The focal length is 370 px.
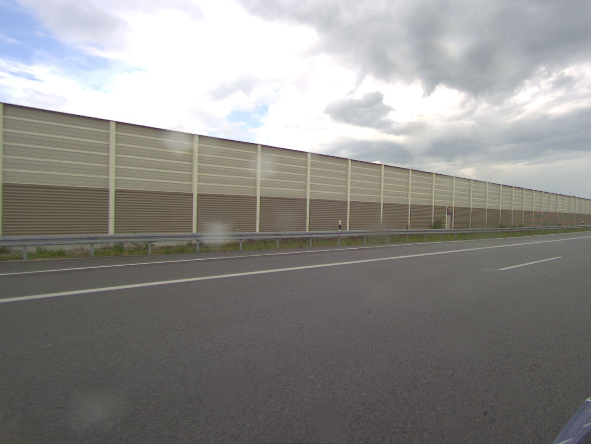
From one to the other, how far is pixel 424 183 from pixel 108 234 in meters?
27.7

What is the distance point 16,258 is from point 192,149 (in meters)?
9.29

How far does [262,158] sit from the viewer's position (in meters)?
22.3

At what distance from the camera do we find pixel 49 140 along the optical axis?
51.0ft

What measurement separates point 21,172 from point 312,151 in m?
15.7

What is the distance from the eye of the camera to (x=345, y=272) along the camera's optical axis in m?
9.80

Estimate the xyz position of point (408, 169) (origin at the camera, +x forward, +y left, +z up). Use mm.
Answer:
(31938, -9960, 4409)

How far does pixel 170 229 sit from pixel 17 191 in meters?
6.28

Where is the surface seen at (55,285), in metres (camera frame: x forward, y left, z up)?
(7.81, 5.03, -1.28)

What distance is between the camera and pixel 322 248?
55.8ft

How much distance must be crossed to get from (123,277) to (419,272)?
7.53 meters

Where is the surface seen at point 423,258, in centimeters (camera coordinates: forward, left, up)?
(1323, -465, -127)

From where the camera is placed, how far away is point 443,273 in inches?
377

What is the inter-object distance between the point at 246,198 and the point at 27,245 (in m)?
10.5

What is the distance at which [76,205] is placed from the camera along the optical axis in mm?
16117

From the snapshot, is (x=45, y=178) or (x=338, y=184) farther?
(x=338, y=184)

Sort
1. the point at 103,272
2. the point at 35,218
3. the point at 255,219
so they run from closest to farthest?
the point at 103,272 < the point at 35,218 < the point at 255,219

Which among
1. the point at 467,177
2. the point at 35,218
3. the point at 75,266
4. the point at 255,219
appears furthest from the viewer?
the point at 467,177

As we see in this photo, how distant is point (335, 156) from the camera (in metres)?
26.1

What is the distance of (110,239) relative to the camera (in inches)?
554

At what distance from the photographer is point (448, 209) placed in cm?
3623

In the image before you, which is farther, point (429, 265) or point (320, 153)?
point (320, 153)

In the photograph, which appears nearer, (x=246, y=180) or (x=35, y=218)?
(x=35, y=218)
